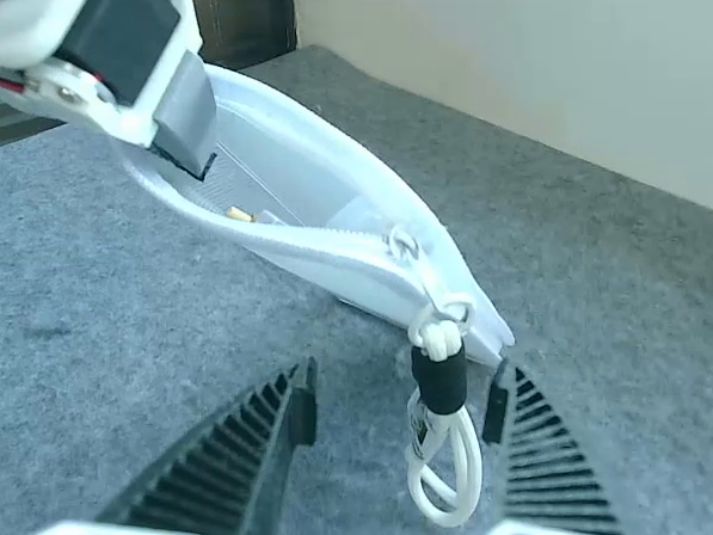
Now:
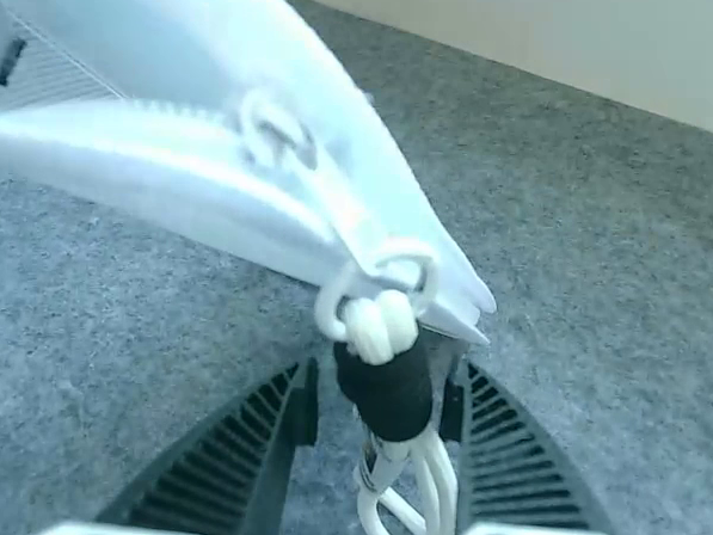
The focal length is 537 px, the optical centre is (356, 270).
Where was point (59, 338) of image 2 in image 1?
[177, 347]
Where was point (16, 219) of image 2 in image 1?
[136, 253]
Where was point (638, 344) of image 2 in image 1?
[627, 377]
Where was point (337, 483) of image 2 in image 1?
[390, 463]
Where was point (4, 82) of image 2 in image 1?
[202, 179]
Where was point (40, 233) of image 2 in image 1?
[155, 266]
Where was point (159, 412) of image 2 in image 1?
hidden
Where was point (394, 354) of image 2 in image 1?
[448, 356]
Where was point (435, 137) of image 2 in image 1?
[470, 201]
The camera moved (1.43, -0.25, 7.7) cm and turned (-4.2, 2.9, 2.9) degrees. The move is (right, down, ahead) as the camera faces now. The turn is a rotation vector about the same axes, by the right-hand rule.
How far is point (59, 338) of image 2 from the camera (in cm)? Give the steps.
In image 1: (177, 347)
Lens distortion: small
With the camera's turn undone = (177, 347) rotated by (4.2, -2.9, -2.9) degrees = (151, 318)
Shift in x = 151 - 59 = 92 px
Pixels from centre = 151 - 356 = -205 px
Depth = (focal length · move right - pixels from centre · move ahead) / shift = (537 · 1.43 - (-205) · 7.7) / 92 = (767.91 - (-1578.5)) / 92 = 2346.41 / 92 = 25.5 cm
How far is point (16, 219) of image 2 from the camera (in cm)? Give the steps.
In image 1: (136, 253)
Lens distortion: small
With the camera's turn undone = (136, 253) rotated by (4.2, -2.9, -2.9) degrees = (101, 225)
Shift in x = 101 - 16 = 85 px
Pixels from centre = 101 - 356 = -255 px
Depth = (focal length · move right - pixels from centre · move ahead) / shift = (537 · 1.43 - (-255) · 7.7) / 85 = (767.91 - (-1963.5)) / 85 = 2731.41 / 85 = 32.1 cm
